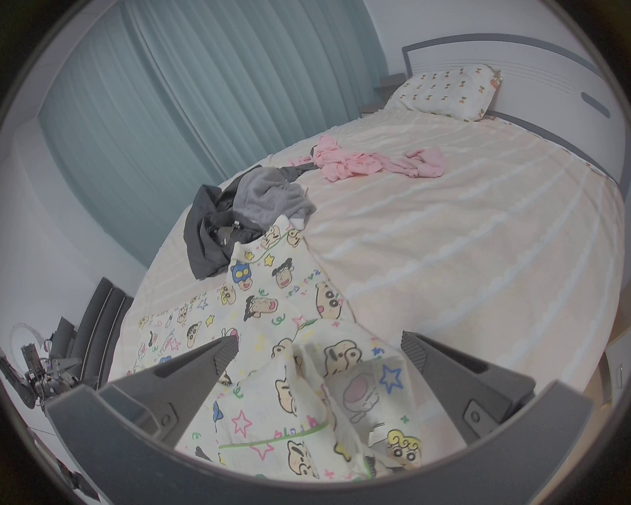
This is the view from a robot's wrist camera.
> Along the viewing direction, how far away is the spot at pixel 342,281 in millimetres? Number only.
228
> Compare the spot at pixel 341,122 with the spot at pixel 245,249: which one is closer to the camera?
spot at pixel 245,249
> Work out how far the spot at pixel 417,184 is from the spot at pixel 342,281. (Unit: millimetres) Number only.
260
